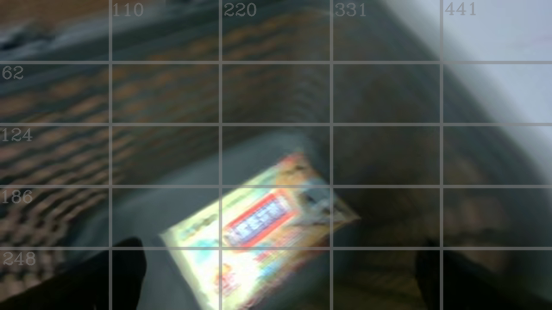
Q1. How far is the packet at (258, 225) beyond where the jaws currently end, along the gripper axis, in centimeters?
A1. 21.1

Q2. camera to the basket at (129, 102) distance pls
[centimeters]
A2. 24.0

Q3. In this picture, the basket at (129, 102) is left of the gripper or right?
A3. left

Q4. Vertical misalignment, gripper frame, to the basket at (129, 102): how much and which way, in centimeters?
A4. up 0.7

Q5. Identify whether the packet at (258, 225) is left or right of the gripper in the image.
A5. left

